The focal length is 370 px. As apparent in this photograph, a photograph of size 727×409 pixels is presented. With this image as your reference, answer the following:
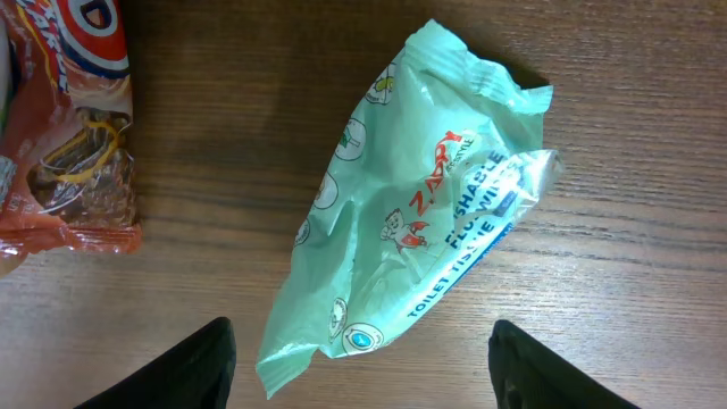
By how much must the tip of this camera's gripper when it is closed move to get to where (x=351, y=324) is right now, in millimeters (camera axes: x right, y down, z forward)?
(-3, 4, 25)

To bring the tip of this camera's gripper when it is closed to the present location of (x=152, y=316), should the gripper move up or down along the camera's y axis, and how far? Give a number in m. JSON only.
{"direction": "down", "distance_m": 0.021}

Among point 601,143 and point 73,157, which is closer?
point 73,157

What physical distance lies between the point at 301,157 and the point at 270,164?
0.01 meters

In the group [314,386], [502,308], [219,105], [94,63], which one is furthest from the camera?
[314,386]

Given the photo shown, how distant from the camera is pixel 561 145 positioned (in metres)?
0.14

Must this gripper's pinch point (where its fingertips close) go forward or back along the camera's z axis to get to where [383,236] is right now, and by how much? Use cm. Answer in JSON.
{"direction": "forward", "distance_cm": 2.1}

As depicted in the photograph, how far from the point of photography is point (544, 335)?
0.18m

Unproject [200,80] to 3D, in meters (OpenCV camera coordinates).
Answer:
(-0.060, -0.046, 0.138)

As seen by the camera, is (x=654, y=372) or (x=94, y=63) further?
(x=654, y=372)

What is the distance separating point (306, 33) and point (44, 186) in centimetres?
10.3

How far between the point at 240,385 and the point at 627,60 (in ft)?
0.76

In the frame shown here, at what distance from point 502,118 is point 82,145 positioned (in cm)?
13.7

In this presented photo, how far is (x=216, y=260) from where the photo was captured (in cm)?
16.8

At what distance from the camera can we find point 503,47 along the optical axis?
0.13 m

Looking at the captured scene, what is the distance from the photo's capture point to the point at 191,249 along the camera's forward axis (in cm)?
16.6

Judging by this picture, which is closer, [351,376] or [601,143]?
[601,143]

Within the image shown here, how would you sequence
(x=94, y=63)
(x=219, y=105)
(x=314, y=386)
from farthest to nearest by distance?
(x=314, y=386)
(x=219, y=105)
(x=94, y=63)

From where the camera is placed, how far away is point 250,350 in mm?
188

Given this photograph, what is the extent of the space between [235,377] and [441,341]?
0.11 meters

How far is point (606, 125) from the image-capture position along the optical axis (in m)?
0.14

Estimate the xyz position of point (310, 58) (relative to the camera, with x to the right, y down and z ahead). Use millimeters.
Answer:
(-18, -53, 135)

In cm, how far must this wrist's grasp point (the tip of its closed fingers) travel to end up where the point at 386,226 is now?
3.5

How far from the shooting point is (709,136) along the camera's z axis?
143 mm

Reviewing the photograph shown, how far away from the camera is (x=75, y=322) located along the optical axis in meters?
0.18

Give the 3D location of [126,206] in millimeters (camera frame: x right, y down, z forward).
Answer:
(-93, 1, 145)

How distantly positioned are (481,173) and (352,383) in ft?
0.47
